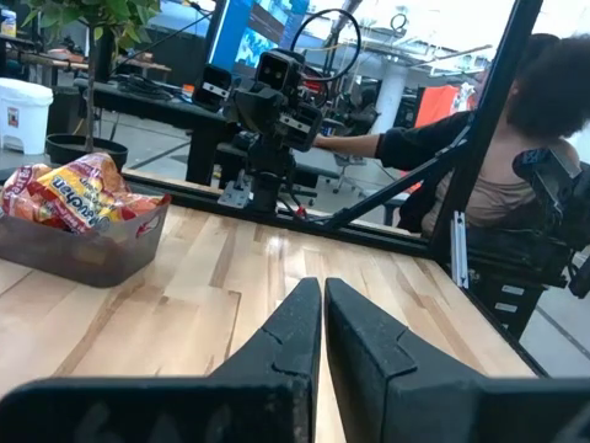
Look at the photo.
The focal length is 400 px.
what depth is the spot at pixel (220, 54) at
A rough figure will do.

The depth is 40 in.

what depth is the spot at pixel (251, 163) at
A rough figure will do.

The depth is 29 in.

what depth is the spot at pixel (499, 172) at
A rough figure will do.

The depth is 34 in.

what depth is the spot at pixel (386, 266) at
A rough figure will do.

The depth is 28 in.

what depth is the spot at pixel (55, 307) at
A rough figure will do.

The depth is 15 in.

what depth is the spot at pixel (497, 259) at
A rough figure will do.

The depth is 32 in.

